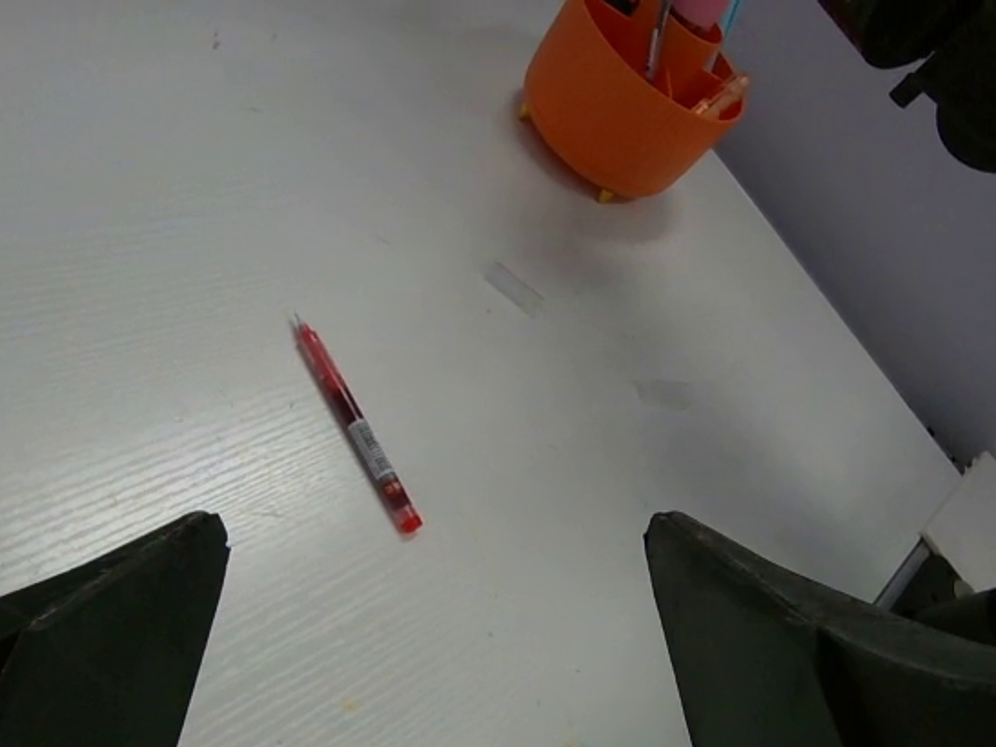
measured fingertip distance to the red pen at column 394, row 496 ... 18.2 centimeters
